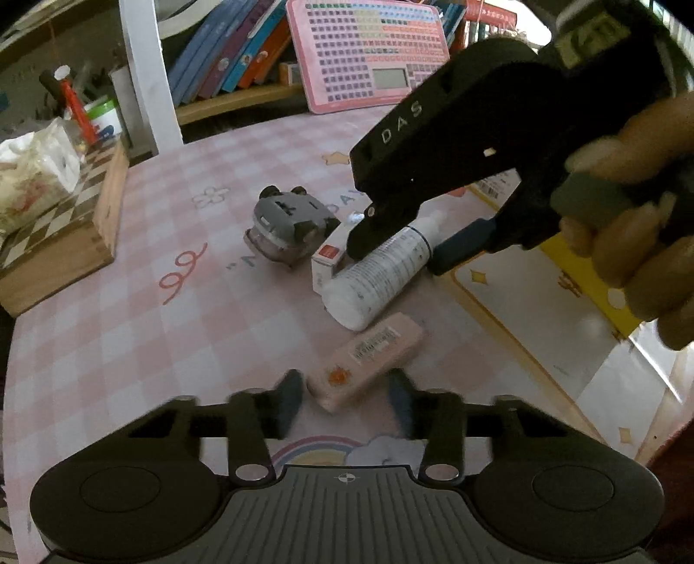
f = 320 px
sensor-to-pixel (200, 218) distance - 267 millimetres
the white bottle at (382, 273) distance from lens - 178 millimetres
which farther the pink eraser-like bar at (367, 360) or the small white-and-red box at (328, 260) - the small white-and-red box
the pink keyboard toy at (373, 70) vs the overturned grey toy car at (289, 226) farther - the pink keyboard toy
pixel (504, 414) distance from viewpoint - 81 millimetres
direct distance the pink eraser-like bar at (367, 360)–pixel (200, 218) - 208 millimetres
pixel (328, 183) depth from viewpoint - 299 millimetres
